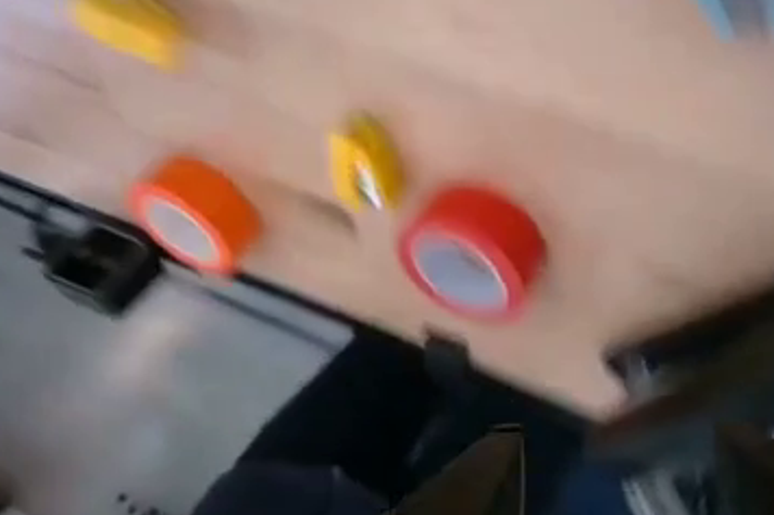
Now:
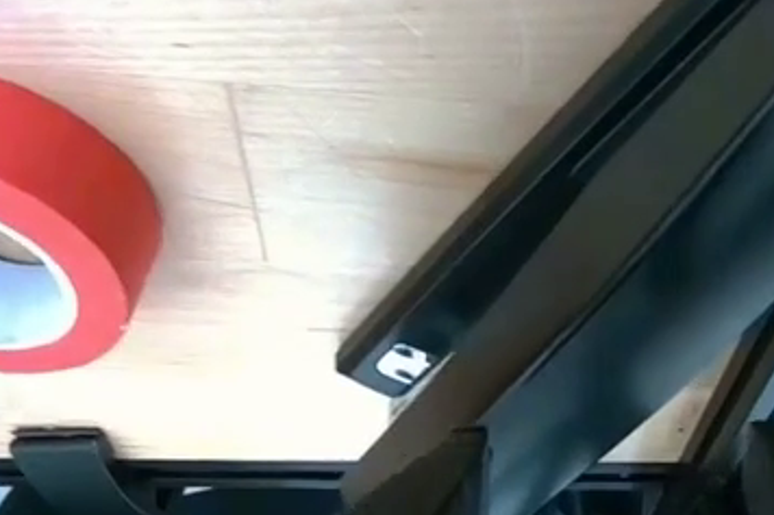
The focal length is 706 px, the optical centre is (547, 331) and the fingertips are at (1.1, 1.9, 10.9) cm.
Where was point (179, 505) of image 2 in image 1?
[488, 400]
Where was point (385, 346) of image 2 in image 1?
[630, 357]
